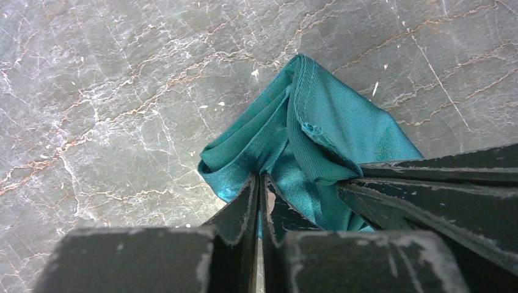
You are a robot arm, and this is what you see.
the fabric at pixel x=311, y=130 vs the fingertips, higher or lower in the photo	higher
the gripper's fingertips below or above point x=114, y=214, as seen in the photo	above
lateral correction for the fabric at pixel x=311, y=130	right
